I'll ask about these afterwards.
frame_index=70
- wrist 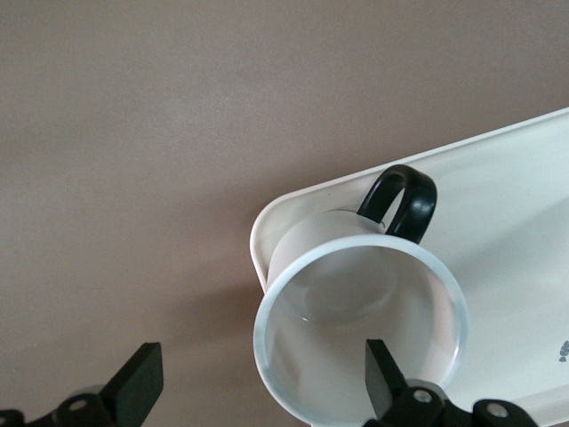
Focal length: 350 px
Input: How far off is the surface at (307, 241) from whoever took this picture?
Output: 16.8 centimeters.
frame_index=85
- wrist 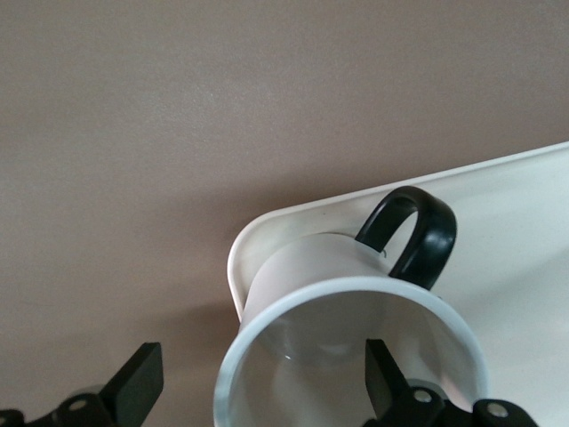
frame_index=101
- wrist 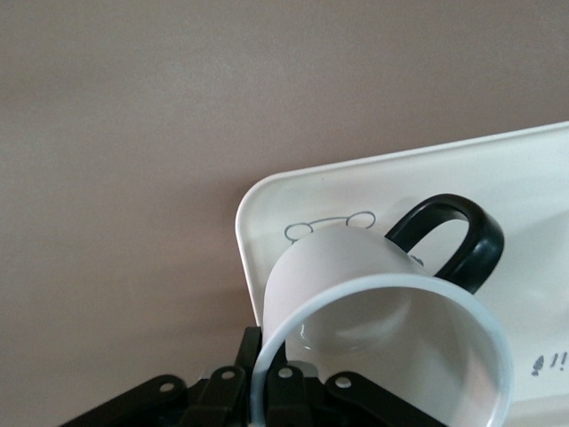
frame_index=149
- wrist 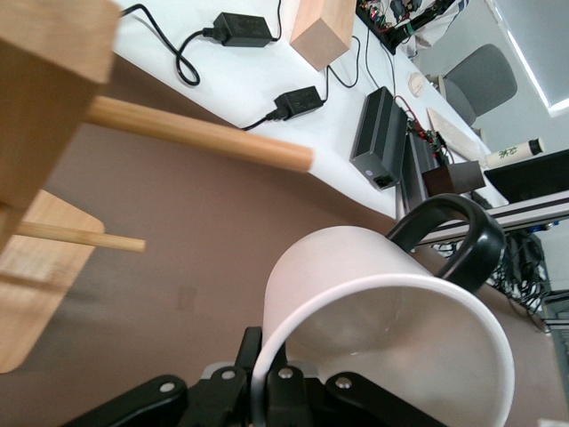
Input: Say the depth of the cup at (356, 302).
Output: 19.4 centimeters.
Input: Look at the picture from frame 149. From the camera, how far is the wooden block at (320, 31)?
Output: 69.9 centimeters.
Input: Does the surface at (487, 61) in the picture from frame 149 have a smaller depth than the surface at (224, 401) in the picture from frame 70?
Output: No.
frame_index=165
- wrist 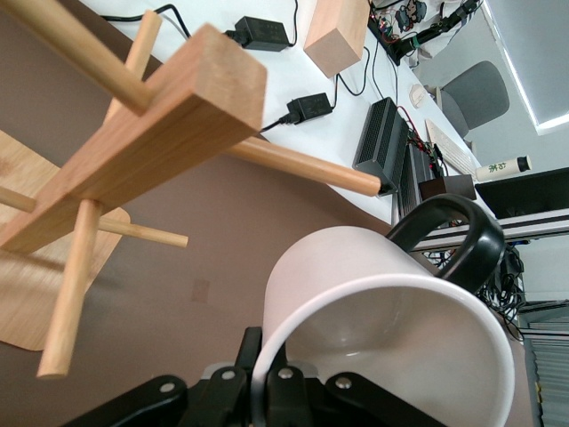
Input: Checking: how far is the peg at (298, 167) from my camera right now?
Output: 14.2 centimeters.
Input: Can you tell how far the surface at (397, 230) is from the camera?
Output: 16.0 centimeters.
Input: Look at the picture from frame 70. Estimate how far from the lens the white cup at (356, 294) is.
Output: 23.7 centimeters.
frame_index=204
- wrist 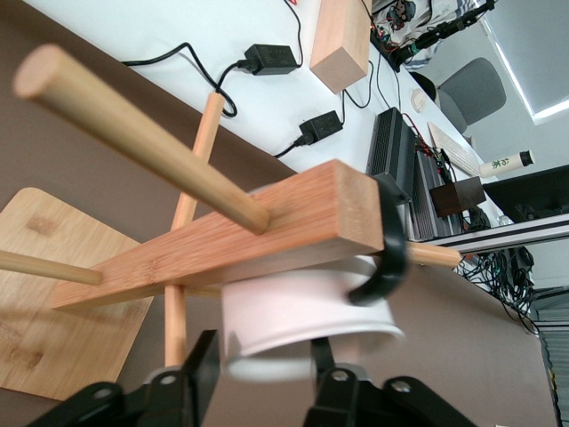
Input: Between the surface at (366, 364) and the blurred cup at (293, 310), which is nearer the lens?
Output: The blurred cup at (293, 310).
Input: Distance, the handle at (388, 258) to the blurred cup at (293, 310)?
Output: 4.3 centimeters.
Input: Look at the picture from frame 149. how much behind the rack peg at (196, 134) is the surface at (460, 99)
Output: 177.6 centimeters.
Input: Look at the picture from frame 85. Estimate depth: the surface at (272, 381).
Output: 18.2 centimeters.
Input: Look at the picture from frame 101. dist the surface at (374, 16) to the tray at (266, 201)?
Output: 12.5 centimeters.
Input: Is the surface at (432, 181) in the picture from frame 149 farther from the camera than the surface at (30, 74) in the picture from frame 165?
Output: Yes.
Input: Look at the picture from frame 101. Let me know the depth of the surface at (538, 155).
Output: 21.5 centimeters.
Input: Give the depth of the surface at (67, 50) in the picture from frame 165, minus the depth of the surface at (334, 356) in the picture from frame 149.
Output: -10.9 centimeters.
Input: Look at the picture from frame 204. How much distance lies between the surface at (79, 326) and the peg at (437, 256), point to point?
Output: 32.7 centimeters.
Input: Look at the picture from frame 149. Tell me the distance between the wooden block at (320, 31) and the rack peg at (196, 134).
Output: 68.9 centimeters.
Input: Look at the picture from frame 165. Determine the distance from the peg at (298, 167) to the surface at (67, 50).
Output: 8.5 centimeters.
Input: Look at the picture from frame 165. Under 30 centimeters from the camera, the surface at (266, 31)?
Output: No.
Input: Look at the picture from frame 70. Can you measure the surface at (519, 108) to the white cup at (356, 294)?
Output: 16.0 centimeters.
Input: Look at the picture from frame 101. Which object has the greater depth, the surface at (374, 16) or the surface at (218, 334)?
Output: The surface at (218, 334).
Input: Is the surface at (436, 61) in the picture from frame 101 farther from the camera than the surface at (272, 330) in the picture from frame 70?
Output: Yes.
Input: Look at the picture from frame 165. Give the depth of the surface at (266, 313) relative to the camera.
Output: 14.0 centimeters.
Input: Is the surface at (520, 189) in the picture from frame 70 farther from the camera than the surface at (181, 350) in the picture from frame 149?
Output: No.
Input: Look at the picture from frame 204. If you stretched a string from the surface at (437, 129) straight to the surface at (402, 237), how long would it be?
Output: 131.3 centimeters.
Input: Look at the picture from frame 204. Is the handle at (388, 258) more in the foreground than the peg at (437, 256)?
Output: Yes.
